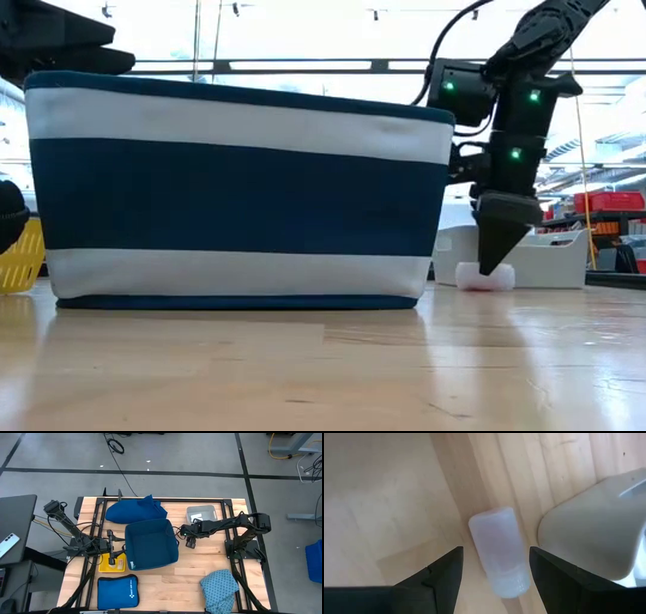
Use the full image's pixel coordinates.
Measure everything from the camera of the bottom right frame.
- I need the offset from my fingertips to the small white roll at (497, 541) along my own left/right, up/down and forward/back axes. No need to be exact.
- 0 centimeters to the left, then 0 centimeters up, then 1 centimeter forward.
